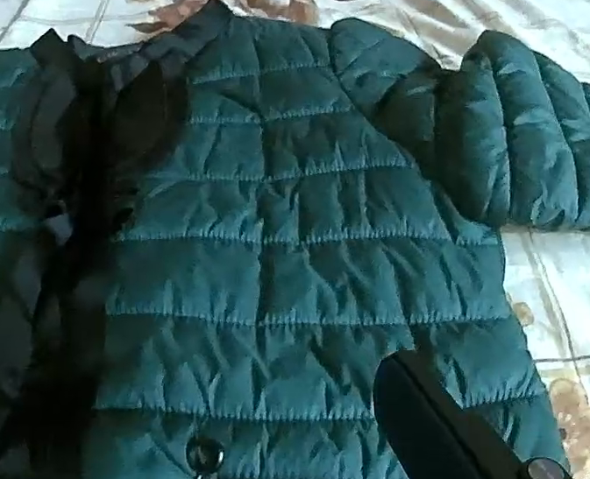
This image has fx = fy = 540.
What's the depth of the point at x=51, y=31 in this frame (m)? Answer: 0.400 m.
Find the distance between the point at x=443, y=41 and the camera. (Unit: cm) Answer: 45.8 cm.
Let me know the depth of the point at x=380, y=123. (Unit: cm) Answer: 32.2 cm.
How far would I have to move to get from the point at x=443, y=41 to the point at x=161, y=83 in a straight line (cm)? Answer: 26.4 cm.
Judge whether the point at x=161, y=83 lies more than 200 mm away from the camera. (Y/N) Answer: Y.
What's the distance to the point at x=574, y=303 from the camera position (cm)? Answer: 27.7 cm.
